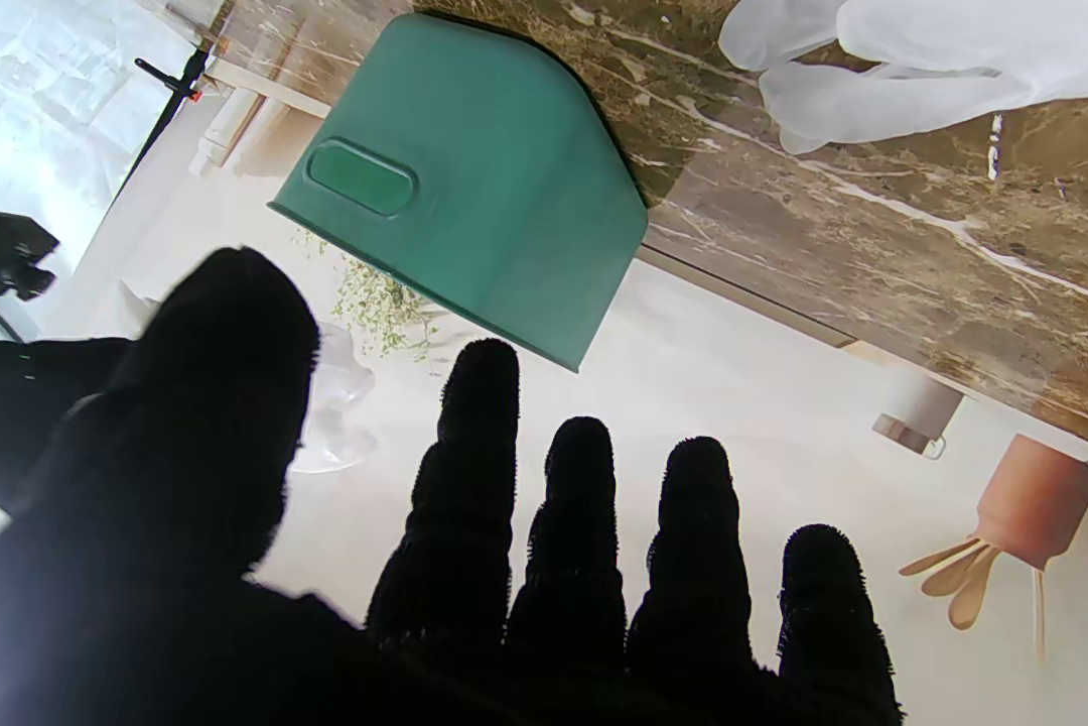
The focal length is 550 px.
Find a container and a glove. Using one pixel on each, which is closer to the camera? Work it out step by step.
Container: pixel (477, 192), depth ≈ 28.6 cm
Glove: pixel (900, 63), depth ≈ 16.4 cm
Comparison: 16.4 < 28.6
Answer: glove
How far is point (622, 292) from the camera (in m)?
0.66
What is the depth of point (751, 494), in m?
0.56
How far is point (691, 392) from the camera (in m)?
0.61
